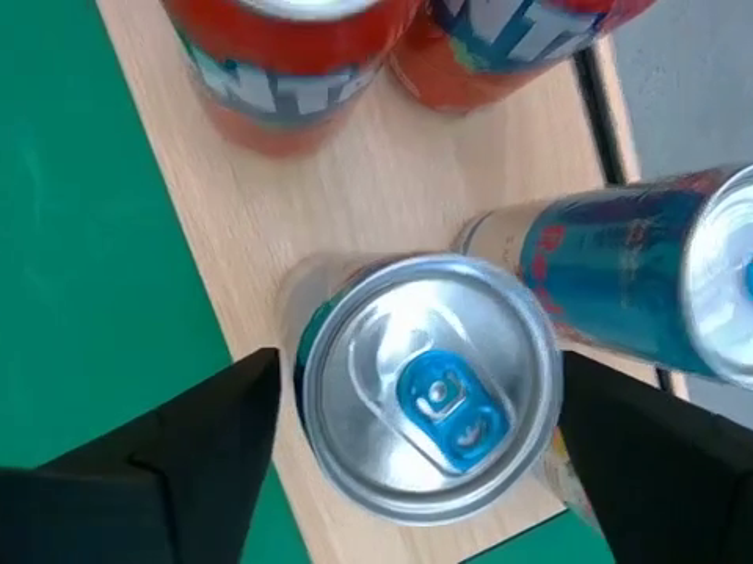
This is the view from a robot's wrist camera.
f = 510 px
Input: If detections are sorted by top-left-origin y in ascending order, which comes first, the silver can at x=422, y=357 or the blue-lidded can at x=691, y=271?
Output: The blue-lidded can
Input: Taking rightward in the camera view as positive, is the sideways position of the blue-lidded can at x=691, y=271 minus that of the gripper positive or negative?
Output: Positive
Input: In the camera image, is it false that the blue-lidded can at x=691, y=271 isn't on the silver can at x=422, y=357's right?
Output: Yes
